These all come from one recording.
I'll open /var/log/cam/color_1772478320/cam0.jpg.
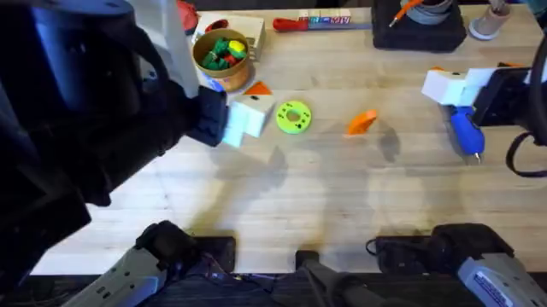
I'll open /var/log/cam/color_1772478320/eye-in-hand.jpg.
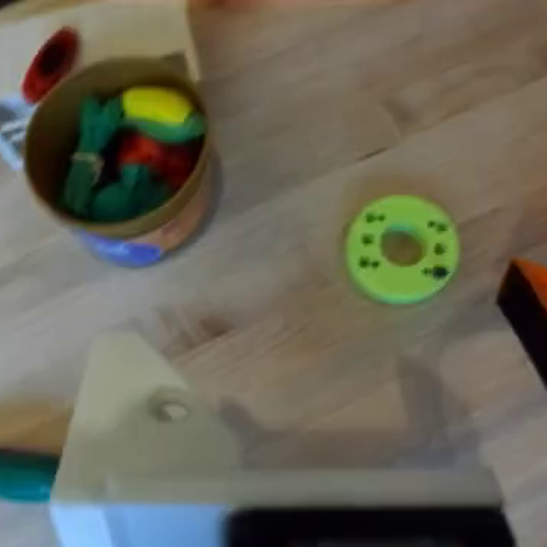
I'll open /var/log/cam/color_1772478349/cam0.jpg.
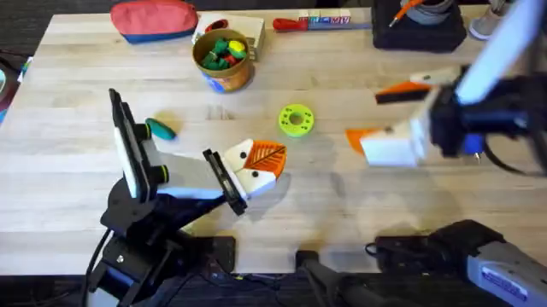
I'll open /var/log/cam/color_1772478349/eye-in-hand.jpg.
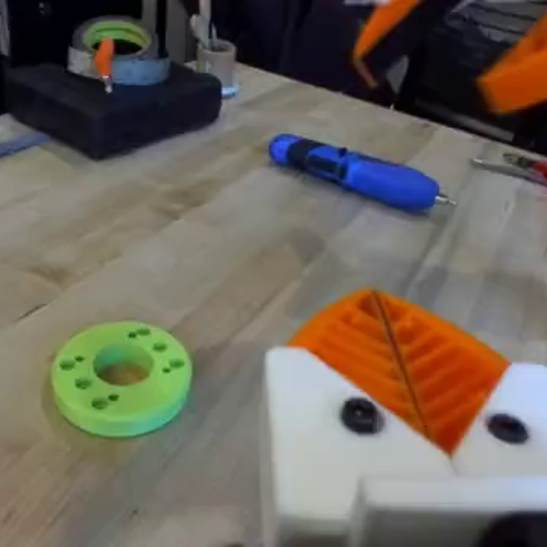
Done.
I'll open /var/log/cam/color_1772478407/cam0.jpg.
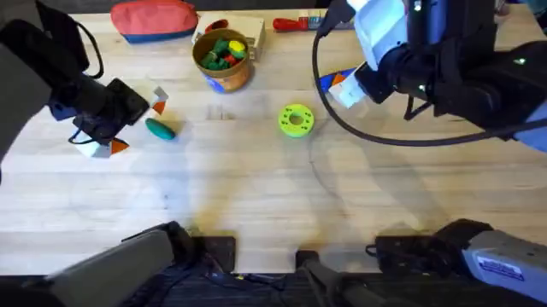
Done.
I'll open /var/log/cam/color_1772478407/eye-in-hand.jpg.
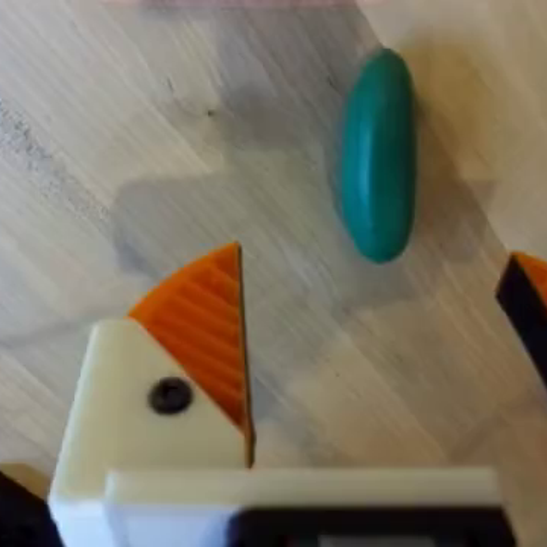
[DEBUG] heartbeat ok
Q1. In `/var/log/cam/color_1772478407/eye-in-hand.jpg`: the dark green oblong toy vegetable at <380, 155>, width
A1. Something like 1.2 inches.

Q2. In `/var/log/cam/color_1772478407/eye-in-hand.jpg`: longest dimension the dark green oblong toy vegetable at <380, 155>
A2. 3.6 inches.

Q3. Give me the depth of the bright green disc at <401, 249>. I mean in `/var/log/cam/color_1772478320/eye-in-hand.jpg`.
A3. The depth is 18.9 inches.

